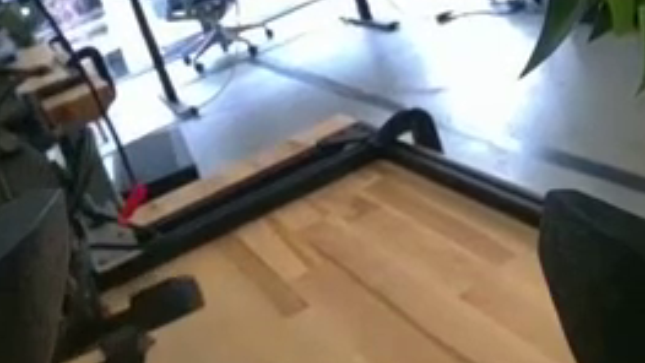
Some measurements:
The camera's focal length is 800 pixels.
**Judging by depth only, is point (150, 62) nearer to the viewer than point (494, 239)? Return a boolean.**
false

**I'd like to know the distance between point (494, 239) and point (383, 244).**
9.8 cm

**farther from camera: point (442, 170) than point (275, 28)? Return a boolean.**
false

**Camera distance of point (447, 99)?**
366.7 cm

**How far does point (202, 275) lie from the point of view of this shot?**
77.2 cm

**How far do you reckon point (275, 28) is from point (447, 99)?**
166.5 cm

**distance camera point (383, 244)**
72.7 cm

